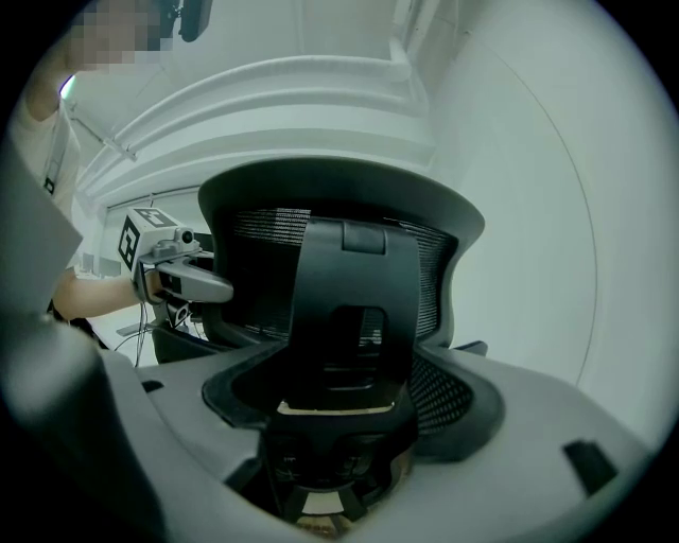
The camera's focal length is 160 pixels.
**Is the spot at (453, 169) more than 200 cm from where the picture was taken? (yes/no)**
No

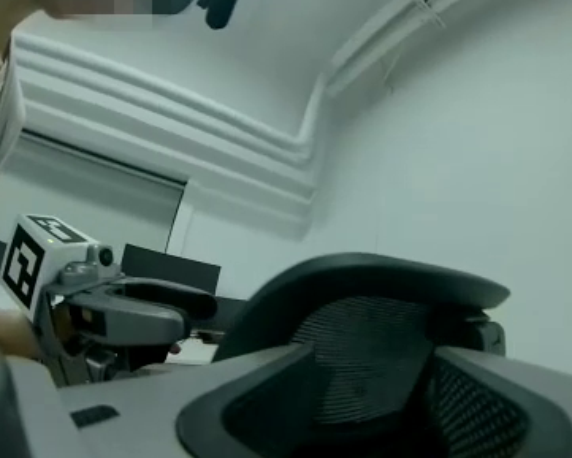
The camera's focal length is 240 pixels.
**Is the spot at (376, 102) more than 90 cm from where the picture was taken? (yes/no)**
Yes

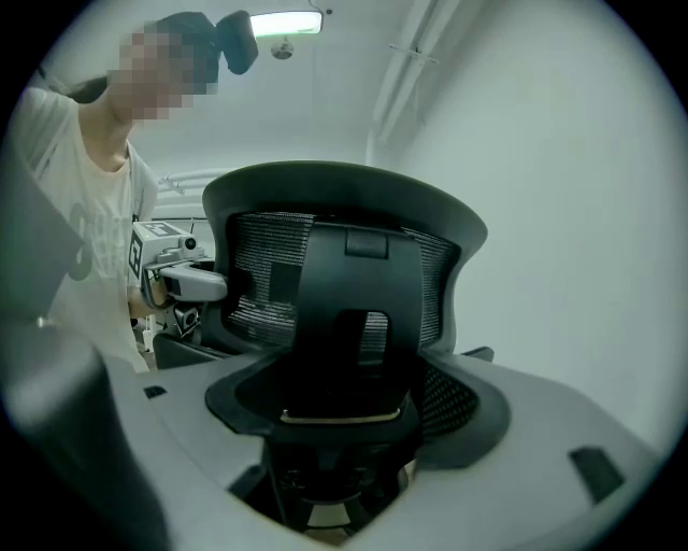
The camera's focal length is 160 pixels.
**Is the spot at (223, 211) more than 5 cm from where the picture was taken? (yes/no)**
Yes

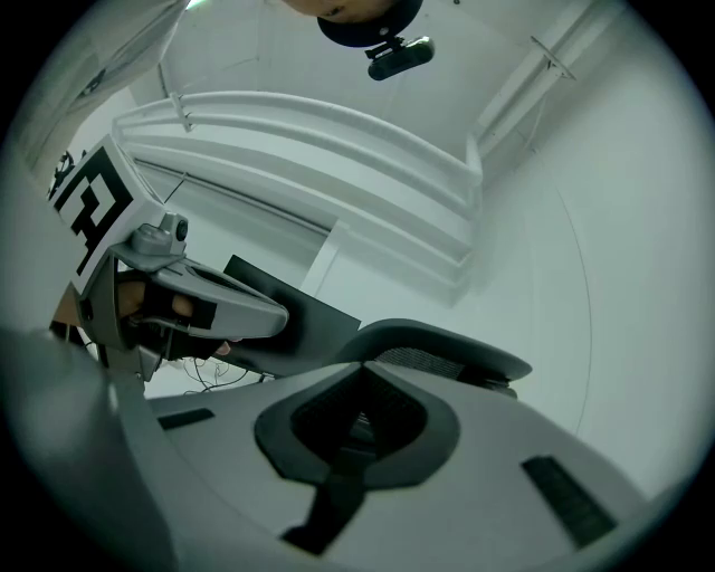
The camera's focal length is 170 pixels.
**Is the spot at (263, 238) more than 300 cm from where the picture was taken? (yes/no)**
No

